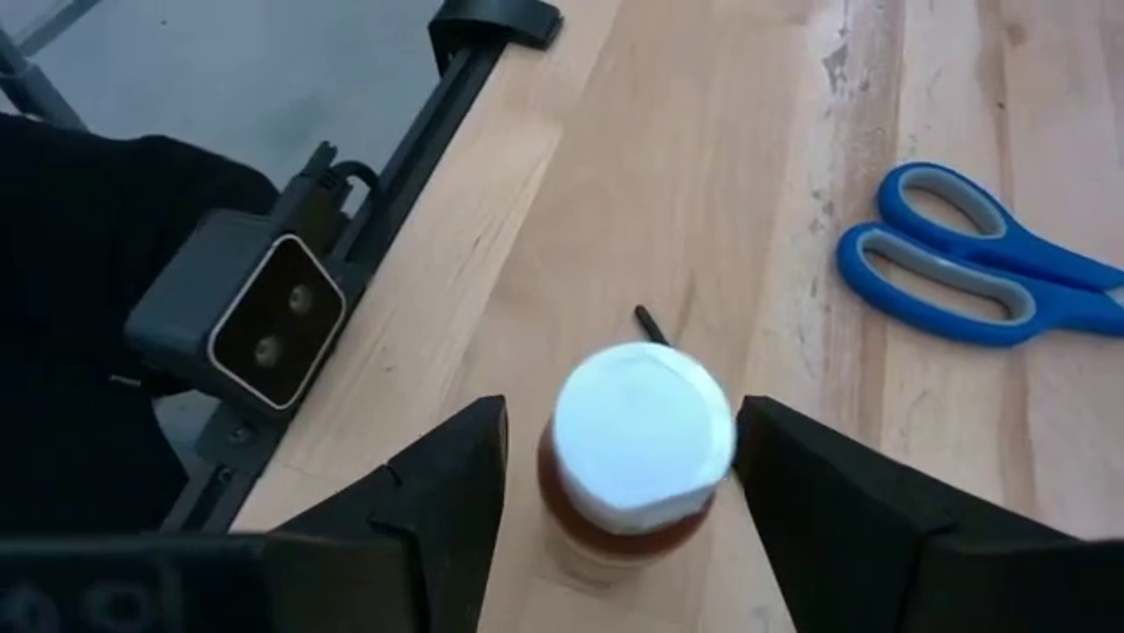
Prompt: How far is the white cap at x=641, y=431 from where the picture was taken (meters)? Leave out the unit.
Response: 0.081

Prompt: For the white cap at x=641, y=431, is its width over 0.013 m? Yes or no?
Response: Yes

